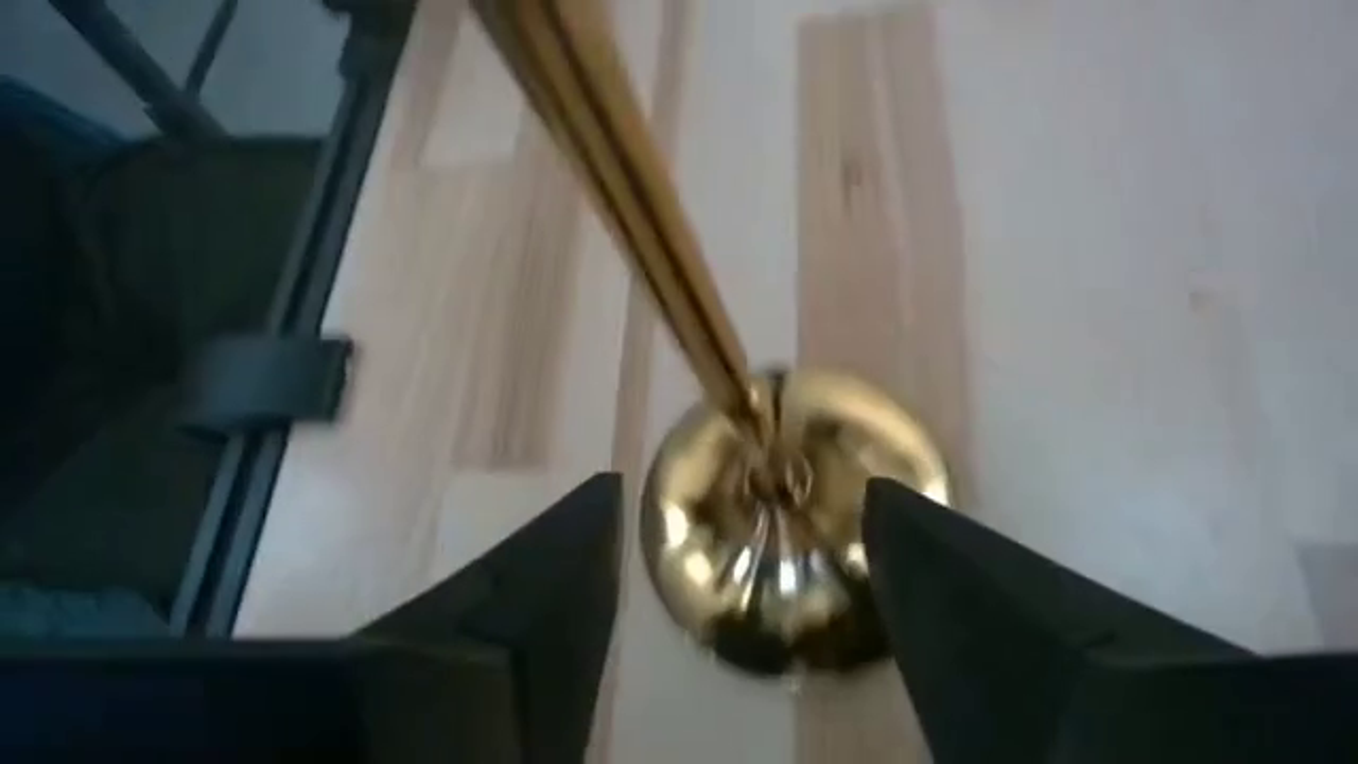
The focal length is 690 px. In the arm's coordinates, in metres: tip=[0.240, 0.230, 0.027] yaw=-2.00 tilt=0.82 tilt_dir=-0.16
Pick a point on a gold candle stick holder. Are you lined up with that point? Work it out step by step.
Gold candle stick holder: pixel (792, 516)
Where the gripper would land, going straight down: (770, 529)
Offset right in the picture ≈ 0.004 m
Offset up in the picture ≈ 0.002 m
Picture right, in the arm's axes = (cos(yaw), sin(yaw)) = (cos(-2.00), sin(-2.00)) = (-0.416, -0.909)
Picture up, in the arm's axes = (-sin(yaw), cos(yaw)) = (0.909, -0.416)
Move = offset right · picture right + offset up · picture up = 0.004 · (-0.416, -0.909) + 0.002 · (0.909, -0.416) = (0.000, -0.004) m
Goal = tip + move = (0.240, 0.230) + (0.000, -0.004) = (0.240, 0.226) m
Distance to move = √(0.000² + (-0.004)²) = 0.004 m
Lined up (within 0.02 m)? 0.004 < 0.02, so yes
